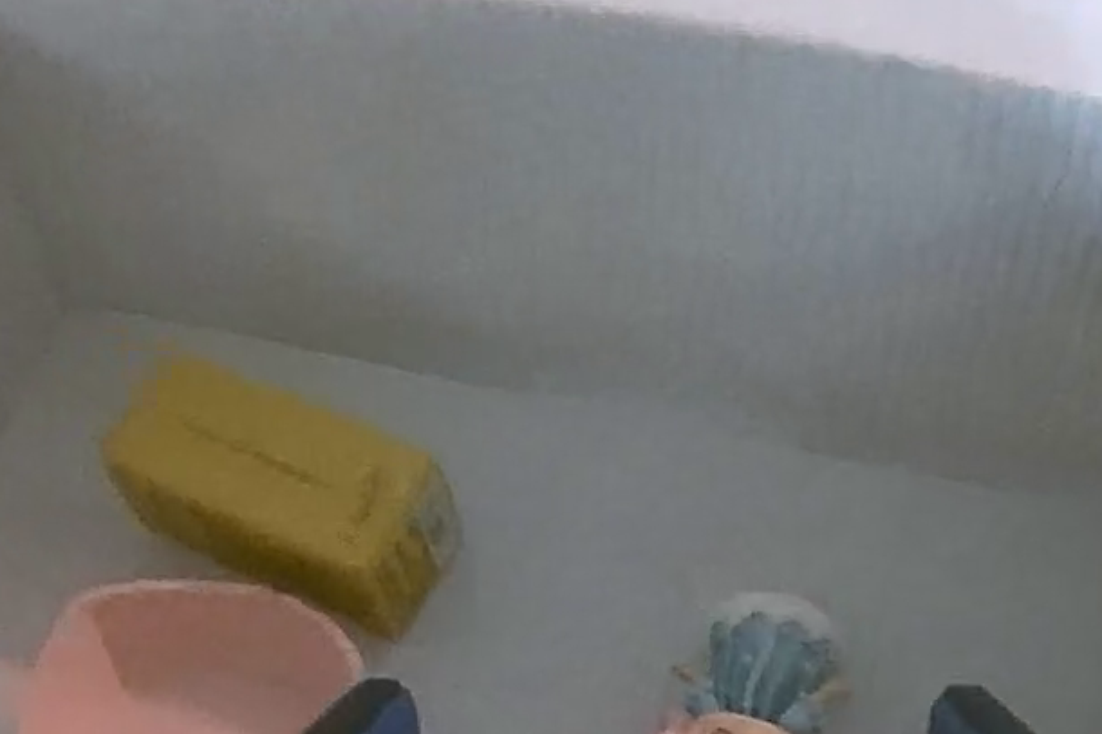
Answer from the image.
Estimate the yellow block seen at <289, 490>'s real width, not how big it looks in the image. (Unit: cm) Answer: It measures about 3.8 cm.
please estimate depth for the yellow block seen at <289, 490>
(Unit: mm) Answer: It's roughly 260 mm from the lens.
